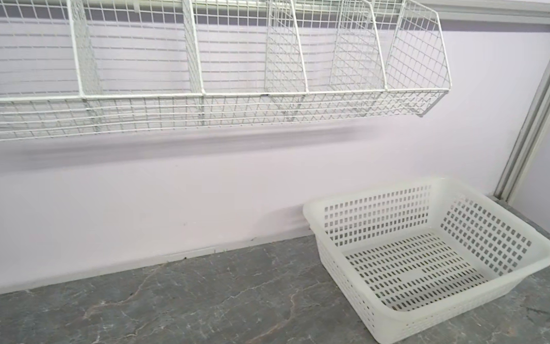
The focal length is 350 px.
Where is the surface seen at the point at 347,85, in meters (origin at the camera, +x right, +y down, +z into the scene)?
(0.126, -0.132, 0.597)

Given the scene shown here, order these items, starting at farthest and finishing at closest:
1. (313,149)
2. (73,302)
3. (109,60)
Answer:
(313,149) > (73,302) > (109,60)

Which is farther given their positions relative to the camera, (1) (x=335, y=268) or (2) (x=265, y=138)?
(2) (x=265, y=138)

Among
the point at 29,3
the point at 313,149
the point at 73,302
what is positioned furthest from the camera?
the point at 313,149

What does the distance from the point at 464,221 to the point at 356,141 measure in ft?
0.843

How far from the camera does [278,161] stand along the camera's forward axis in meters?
0.641

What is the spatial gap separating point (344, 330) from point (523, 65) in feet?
2.138

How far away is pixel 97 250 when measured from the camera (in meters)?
0.601

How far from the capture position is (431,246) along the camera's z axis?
651mm

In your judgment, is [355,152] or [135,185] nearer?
[135,185]

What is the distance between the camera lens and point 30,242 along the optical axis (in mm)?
562

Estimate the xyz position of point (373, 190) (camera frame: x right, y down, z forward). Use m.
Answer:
(0.184, 0.034, 0.629)

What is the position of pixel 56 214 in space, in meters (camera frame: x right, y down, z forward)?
(-0.327, 0.065, 0.558)

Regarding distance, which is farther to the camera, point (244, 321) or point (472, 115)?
point (472, 115)

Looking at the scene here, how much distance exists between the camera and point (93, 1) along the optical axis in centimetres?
44.2

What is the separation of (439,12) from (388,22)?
0.301 feet

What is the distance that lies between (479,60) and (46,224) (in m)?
0.814

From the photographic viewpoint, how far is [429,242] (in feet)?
2.164

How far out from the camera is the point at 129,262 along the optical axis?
2.010 ft

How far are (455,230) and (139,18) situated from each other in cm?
62.6

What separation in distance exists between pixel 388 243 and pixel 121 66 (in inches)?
20.48

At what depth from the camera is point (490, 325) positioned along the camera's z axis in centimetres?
49.8

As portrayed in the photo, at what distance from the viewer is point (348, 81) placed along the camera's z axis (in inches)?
23.41
